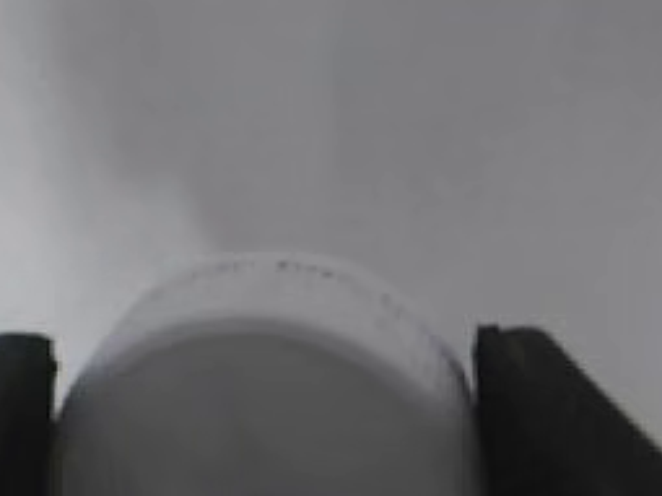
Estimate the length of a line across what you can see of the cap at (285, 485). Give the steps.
True size ≈ 3.7 cm
Edge pixels: (53, 485), (478, 485)
Size in pixels = 478 - 53 = 425 px
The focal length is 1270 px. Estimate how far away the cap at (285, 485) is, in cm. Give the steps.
Distance = focal length × true size / size in pixels = 1270 × 3.7 / 425 = 11.1 cm
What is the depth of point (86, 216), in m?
0.160
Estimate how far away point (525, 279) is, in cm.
15.9
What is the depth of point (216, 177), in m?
0.157
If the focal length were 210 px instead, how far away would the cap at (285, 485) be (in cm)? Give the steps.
Distance = focal length × true size / size in pixels = 210 × 3.7 / 425 = 1.8 cm
